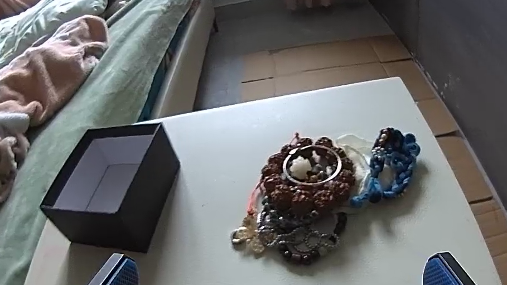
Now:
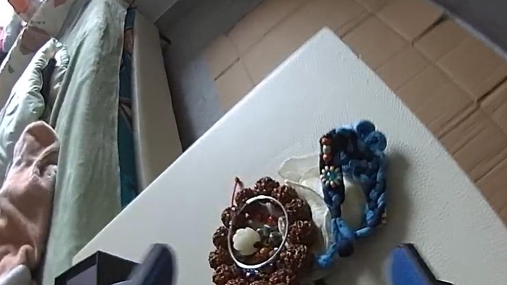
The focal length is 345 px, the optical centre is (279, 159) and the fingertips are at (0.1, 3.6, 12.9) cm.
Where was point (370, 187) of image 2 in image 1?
[401, 170]
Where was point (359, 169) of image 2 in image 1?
[397, 159]
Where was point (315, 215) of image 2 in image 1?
[358, 172]
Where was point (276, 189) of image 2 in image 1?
[333, 148]
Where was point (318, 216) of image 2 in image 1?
[360, 173]
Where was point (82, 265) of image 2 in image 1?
[130, 130]
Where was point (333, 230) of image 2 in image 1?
[369, 184]
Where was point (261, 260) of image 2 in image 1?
[310, 182]
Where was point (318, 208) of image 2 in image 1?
[361, 169]
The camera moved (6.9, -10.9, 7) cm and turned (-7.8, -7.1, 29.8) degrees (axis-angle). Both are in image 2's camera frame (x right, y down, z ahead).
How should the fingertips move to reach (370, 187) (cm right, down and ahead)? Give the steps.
In image 1: (401, 170)
Lens distortion: small
Without the rotation = (401, 170) rotated by (7.8, 7.1, -29.8) degrees = (428, 46)
Shift in y = 46 - 187 = -141 px
Pixels from centre = 46 - 159 = -113 px
Depth = (focal length · move down - pixels from centre · move ahead) / shift = (345 · (-10.9) - (-113) · 7) / (-141) = (-3760.5 - (-791)) / (-141) = -2969.5 / (-141) = 21.1 cm
Right of the camera ≈ 5.7 cm
Down from the camera ≈ 1.8 cm
From the fingertips = (right, down, depth) - fingertips = (5.7, 1.8, 21.1) - (0.1, 3.6, 12.9) = (5.6, -1.8, 8.2) cm
If I closed now, would that point be between the fingertips? no
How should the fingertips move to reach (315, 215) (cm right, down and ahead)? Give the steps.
In image 1: (358, 172)
Lens distortion: small
Without the rotation = (358, 172) rotated by (7.8, 7.1, -29.8) degrees = (387, 72)
Shift in y = 72 - 215 = -143 px
Pixels from centre = 72 - 159 = -87 px
Depth = (focal length · move down - pixels from centre · move ahead) / shift = (345 · (-10.9) - (-87) · 7) / (-143) = (-3760.5 - (-609)) / (-143) = -3151.5 / (-143) = 22.0 cm
Right of the camera = (x - centre x) · depth / focal length = (315 - 279) · 22.0 / 345 = 2.3 cm
Down from the camera = (y - centre y) · depth / focal length = (215 - 159) · 22.0 / 345 = 3.6 cm
From the fingertips = (right, down, depth) - fingertips = (2.3, 3.6, 22.0) - (0.1, 3.6, 12.9) = (2.2, 0.0, 9.1) cm
If I closed now, would that point be between the fingertips? no
